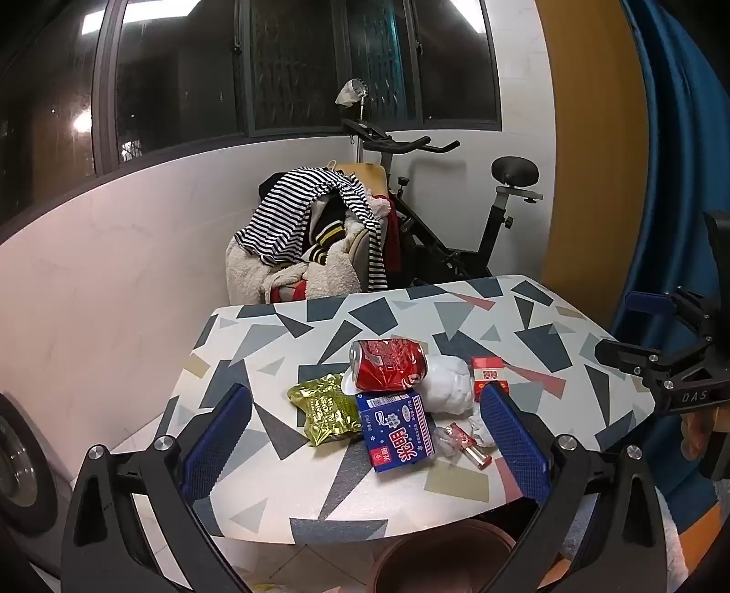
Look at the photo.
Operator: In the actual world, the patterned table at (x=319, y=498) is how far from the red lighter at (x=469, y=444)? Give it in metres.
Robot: About 0.212 metres
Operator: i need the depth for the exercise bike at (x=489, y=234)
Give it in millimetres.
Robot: About 1100 millimetres
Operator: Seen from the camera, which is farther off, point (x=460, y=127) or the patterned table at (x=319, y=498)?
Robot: Point (x=460, y=127)
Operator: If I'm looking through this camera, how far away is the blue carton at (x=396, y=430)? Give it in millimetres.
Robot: About 317 millimetres
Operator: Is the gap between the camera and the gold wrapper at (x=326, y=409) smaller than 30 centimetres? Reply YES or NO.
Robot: NO
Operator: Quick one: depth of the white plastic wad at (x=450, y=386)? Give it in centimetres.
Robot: About 38.1 centimetres
